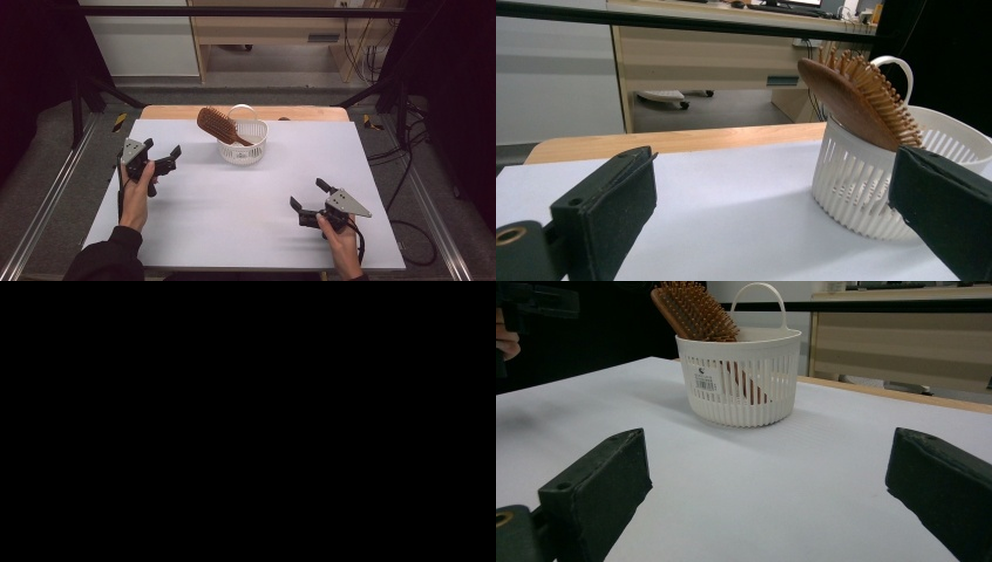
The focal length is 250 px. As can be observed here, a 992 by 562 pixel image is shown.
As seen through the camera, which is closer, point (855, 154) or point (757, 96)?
point (855, 154)

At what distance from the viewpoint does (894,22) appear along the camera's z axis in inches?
48.91

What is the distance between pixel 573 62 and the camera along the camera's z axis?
110.2 cm

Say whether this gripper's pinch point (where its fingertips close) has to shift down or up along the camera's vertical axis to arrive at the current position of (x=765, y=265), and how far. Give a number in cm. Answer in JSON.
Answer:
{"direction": "down", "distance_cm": 9.8}

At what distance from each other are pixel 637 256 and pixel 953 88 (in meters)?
1.588

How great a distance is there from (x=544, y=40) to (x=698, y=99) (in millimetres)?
1139

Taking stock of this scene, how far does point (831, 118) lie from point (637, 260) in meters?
0.212

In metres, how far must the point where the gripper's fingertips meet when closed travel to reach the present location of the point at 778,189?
0.198

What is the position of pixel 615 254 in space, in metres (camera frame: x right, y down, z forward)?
(-0.034, 0.030, 0.066)

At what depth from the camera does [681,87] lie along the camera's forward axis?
1.366 metres

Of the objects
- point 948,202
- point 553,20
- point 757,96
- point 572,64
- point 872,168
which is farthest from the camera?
point 757,96

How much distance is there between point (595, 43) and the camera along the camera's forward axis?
1095 mm

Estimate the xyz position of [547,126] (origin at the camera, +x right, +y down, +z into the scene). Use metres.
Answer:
(-0.946, -0.065, 1.203)

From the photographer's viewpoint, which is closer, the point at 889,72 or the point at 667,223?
the point at 667,223

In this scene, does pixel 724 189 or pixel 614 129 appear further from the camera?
pixel 614 129

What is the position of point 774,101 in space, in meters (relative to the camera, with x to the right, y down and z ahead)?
(0.256, -0.332, 2.148)

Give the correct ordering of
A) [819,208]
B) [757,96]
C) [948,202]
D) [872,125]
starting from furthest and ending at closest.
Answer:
[757,96]
[819,208]
[872,125]
[948,202]

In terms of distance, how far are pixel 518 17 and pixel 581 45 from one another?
1.091ft

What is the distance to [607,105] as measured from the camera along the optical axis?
1248 millimetres

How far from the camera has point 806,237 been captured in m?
0.246

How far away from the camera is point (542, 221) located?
8.82 inches

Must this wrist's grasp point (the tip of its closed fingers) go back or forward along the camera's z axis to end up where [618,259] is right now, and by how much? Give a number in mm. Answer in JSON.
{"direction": "back", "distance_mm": 47}

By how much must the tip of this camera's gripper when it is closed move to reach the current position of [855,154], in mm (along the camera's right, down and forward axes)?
(87, 4, 108)

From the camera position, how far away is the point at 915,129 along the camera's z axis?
0.196 m

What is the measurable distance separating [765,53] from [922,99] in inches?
35.90

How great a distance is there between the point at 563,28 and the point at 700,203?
115.5 cm

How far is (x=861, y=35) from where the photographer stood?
47.48 inches
